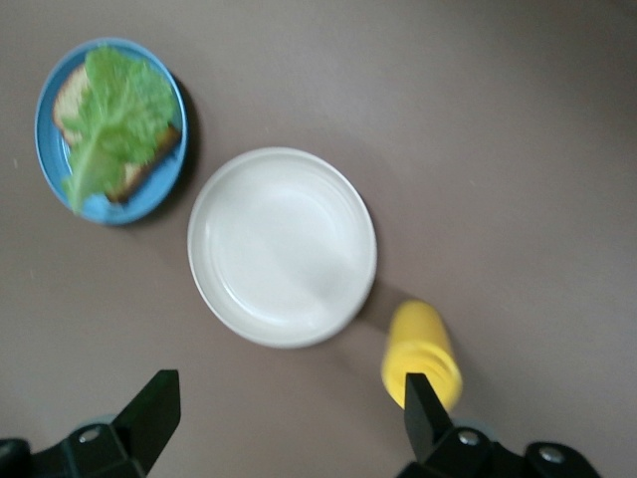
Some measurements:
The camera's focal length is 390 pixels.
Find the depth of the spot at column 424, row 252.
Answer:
378 millimeters.
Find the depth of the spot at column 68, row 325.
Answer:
488 millimeters.
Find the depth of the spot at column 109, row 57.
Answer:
396 millimeters.
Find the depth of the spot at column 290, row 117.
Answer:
400 millimeters.
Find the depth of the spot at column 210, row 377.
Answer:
446 millimeters.
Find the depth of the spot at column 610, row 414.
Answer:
347 millimeters.
